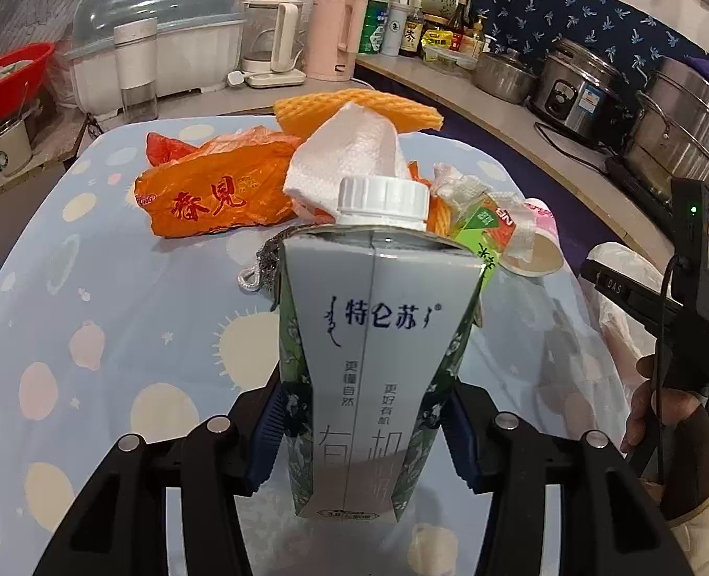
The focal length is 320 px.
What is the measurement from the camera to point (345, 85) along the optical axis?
698 millimetres

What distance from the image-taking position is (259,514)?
146 millimetres

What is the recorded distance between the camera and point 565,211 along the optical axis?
1.680 feet

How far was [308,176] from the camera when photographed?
0.728ft

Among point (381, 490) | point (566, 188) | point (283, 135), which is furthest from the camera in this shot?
point (566, 188)

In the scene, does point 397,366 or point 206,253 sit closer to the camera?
point 397,366

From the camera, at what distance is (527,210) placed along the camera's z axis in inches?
9.97

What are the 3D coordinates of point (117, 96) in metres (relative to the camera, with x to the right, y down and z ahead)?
(-0.460, -0.361, 0.410)

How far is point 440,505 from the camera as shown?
165 millimetres

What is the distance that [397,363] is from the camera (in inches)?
3.29

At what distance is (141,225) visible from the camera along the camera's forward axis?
0.847 ft

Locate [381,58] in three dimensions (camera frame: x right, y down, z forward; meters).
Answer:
(0.077, -0.675, 0.774)

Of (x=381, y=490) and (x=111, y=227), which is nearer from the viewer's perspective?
(x=381, y=490)

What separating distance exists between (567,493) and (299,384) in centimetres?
8.2

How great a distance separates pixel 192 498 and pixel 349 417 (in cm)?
5.2

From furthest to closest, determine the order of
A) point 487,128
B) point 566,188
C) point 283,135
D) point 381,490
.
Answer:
point 487,128
point 566,188
point 283,135
point 381,490

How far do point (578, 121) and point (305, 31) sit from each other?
757mm

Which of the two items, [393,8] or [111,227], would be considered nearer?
[111,227]

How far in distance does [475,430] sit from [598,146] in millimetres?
1011

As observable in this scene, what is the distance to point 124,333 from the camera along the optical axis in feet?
0.631

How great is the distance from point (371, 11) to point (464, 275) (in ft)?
3.235

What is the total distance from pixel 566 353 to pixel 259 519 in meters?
0.293

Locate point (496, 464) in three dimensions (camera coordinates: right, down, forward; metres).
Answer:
(0.034, 0.043, 0.064)
